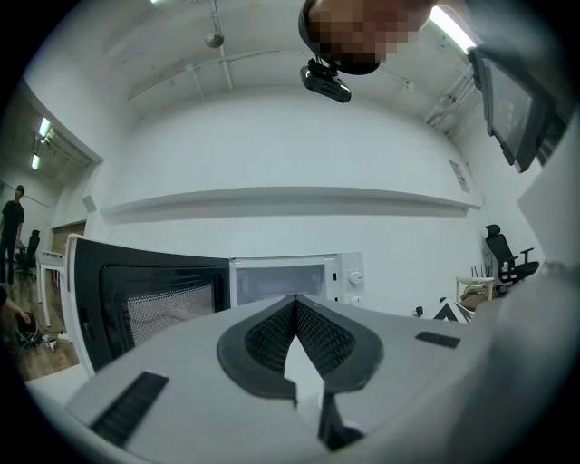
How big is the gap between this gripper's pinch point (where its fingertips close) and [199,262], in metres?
0.217

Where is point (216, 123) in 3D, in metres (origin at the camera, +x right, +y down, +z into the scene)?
(-0.671, -0.977, 0.944)

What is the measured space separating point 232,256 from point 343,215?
0.841 metres

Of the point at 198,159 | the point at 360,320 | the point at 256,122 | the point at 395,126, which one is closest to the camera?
the point at 360,320

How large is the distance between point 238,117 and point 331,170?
3.158 ft

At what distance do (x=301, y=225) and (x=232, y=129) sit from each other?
986mm

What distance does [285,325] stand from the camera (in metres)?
0.091

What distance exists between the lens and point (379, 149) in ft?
3.179

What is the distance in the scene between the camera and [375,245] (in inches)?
36.80

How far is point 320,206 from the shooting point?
3.198 feet

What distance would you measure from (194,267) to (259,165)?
0.832 m

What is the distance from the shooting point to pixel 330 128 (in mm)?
977

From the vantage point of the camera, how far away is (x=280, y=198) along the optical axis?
963mm

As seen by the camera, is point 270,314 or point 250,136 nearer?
point 270,314

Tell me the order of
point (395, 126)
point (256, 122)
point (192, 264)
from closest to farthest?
point (192, 264) → point (256, 122) → point (395, 126)

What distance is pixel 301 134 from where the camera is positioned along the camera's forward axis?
0.940m

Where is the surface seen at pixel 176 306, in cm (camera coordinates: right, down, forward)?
(-18.8, 12.2, 16.9)

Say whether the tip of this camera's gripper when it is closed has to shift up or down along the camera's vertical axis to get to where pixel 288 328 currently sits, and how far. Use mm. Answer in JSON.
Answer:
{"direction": "down", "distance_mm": 23}

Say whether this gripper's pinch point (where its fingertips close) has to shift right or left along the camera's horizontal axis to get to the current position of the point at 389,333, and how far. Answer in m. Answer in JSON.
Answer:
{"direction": "right", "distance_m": 0.041}

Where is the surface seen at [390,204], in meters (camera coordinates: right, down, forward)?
(0.853, -0.242, 1.016)

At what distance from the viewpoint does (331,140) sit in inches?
37.10

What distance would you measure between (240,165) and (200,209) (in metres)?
0.450

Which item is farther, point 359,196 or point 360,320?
point 359,196

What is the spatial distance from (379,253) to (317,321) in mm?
1070

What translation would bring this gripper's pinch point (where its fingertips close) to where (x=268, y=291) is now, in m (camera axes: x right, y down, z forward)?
(-0.115, 0.231, 0.513)

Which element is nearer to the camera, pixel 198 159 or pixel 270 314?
pixel 270 314

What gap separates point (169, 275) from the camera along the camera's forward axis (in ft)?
0.508
